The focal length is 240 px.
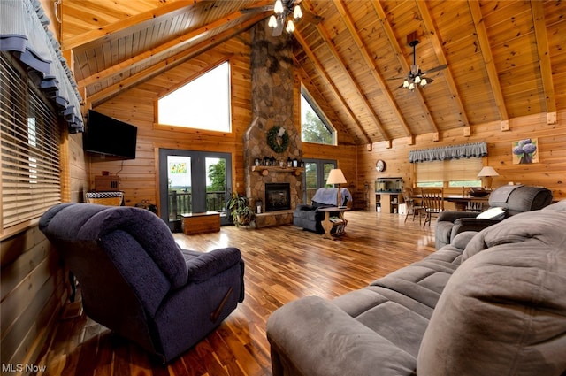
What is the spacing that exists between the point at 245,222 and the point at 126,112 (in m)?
3.65

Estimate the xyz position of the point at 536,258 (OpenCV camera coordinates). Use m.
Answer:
(0.54, 0.15, 0.51)

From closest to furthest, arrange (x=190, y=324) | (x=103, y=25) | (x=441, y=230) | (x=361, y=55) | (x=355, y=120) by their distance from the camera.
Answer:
(x=190, y=324)
(x=103, y=25)
(x=441, y=230)
(x=361, y=55)
(x=355, y=120)

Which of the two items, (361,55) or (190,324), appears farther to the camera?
(361,55)

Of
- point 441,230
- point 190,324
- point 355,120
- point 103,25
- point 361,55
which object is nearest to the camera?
point 190,324

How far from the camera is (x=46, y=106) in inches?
86.0

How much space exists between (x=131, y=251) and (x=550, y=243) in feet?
5.14

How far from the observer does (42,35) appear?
133 centimetres

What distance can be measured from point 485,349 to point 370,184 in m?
9.53

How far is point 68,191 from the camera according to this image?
274cm

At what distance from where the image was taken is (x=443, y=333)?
542mm

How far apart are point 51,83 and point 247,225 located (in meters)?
5.03

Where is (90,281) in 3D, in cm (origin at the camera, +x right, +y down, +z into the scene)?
(-121, 59, 151)

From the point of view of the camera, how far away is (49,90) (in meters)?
1.79

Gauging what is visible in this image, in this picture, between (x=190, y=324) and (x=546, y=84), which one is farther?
(x=546, y=84)

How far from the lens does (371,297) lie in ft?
4.27

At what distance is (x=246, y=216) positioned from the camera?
6.12 meters

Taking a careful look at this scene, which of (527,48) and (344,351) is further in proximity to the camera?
(527,48)

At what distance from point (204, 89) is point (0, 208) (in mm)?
5891

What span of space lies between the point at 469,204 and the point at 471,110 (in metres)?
2.66

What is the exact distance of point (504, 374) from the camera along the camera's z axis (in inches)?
17.9

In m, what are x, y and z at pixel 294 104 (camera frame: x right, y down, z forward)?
(0.40, -2.81, 8.12)

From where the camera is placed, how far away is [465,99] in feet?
21.1
